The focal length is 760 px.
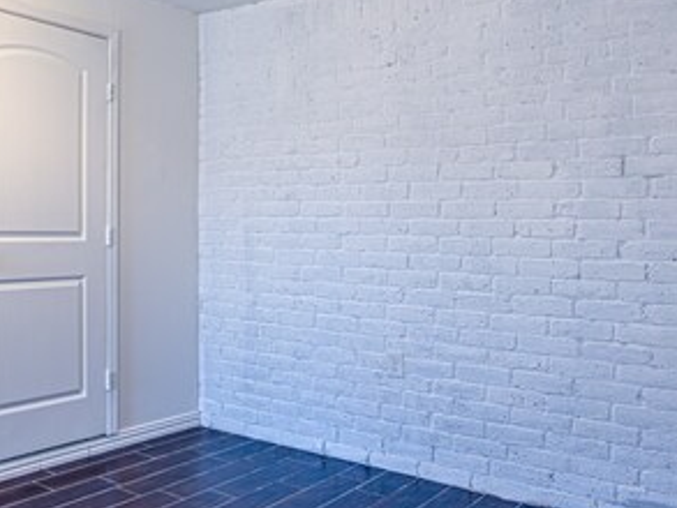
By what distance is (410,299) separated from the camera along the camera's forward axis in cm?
360

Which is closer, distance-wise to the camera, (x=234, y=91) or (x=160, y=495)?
(x=160, y=495)

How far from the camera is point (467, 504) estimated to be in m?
3.32

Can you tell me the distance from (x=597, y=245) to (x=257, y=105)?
6.02 feet

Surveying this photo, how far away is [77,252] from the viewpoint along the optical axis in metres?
3.53

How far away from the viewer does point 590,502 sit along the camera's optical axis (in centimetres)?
323

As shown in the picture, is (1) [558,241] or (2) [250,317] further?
(2) [250,317]

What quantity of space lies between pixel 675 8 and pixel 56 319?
288 cm

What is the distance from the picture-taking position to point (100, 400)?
145 inches

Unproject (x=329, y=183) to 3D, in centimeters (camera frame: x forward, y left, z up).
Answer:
(382, 6, 36)

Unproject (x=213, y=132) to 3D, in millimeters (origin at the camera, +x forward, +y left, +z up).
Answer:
(4167, 708, 684)

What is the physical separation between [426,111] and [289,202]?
33.9 inches

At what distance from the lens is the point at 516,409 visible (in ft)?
11.1

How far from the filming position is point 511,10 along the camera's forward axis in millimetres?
3314

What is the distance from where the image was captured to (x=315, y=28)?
3.83 m

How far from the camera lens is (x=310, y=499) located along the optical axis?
10.6 feet

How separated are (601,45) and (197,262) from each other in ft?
7.59

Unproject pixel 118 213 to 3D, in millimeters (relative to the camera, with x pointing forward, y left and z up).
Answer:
(3754, 1130, 207)

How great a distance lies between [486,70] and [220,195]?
1586 mm

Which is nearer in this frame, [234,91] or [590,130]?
[590,130]

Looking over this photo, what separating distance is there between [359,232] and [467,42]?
1.00 meters
